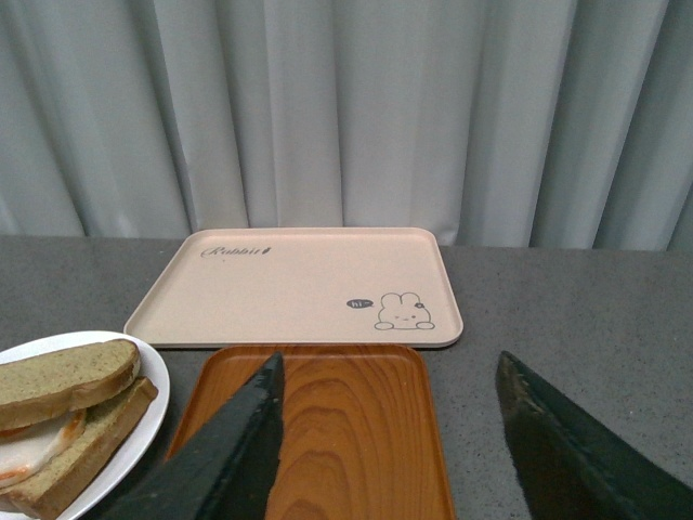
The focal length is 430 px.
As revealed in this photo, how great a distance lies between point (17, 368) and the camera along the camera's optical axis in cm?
36.0

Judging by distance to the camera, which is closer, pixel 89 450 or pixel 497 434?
pixel 89 450

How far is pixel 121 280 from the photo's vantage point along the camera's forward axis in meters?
0.586

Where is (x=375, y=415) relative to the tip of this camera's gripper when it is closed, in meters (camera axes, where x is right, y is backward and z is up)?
(0.017, -0.282, -0.111)

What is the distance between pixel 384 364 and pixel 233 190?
36.0 centimetres

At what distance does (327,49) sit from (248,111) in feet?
0.448

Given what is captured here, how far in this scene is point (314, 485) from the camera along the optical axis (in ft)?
1.075

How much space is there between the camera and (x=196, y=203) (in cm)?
64.7

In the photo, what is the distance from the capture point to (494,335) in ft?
1.565

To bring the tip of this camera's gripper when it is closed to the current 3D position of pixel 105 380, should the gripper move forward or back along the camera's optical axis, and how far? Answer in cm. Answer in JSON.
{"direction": "forward", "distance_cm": 22.5}

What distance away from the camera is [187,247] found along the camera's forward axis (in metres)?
0.645

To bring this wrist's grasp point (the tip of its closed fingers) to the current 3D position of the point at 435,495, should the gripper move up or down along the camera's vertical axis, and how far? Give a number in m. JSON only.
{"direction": "down", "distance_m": 0.149}

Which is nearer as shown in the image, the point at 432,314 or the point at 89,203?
the point at 432,314

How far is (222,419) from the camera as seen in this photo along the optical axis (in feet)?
0.247

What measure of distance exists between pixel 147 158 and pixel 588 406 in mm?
627

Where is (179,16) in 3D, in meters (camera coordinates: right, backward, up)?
(-0.200, -0.509, 0.296)

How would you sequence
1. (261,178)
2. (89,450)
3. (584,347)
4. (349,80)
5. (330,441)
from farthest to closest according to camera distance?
(261,178) > (349,80) > (584,347) > (330,441) > (89,450)

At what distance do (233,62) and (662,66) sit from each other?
544mm

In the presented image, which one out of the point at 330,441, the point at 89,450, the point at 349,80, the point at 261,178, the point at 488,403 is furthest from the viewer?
the point at 261,178

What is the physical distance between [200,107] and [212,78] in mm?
41

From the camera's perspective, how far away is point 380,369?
0.431m

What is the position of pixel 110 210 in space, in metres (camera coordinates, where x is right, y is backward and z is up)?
(-0.375, -0.681, 0.086)

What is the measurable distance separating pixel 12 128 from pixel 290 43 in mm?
428

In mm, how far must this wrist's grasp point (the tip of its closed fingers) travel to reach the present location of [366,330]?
389

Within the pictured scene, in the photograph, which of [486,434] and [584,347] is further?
[584,347]

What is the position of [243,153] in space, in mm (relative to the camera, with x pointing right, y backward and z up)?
(-150, -622, 161)

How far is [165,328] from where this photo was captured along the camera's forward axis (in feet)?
1.627
